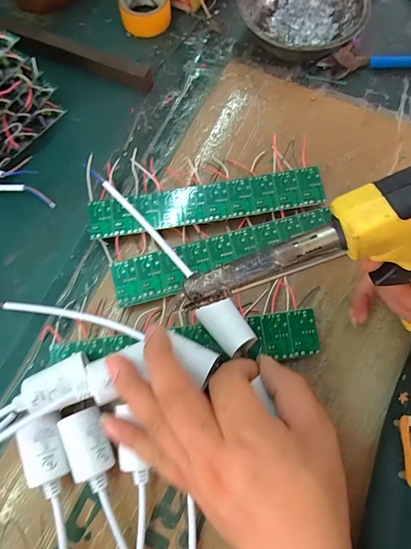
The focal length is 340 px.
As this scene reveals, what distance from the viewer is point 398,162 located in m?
0.326

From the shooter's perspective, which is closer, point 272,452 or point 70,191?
point 272,452

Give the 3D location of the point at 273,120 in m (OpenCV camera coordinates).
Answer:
(0.068, -0.153, 0.339)

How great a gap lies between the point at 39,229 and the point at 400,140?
0.354 metres

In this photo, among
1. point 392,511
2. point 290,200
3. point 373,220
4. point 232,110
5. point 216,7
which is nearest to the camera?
point 373,220

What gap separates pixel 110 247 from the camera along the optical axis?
0.981ft

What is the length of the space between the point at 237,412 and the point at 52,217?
0.242m

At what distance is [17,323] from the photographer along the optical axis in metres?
0.284

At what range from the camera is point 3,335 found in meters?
0.282

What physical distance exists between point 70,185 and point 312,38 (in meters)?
0.295

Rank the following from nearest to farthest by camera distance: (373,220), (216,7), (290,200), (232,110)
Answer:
(373,220), (290,200), (232,110), (216,7)

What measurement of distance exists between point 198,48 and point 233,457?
393mm

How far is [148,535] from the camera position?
241mm

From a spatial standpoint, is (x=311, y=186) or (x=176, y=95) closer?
(x=311, y=186)

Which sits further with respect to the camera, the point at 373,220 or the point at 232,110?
the point at 232,110

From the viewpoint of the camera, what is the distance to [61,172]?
0.326m

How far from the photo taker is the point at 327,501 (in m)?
0.171

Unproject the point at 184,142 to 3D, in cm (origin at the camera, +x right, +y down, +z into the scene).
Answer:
(-2.1, -12.8, 33.2)

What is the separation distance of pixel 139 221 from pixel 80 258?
0.208ft

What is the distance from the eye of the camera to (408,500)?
21.9 centimetres

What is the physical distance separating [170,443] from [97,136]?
29.0cm

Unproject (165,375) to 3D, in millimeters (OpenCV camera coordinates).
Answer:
(-23, 59, 198)

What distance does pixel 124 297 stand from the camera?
27.4cm
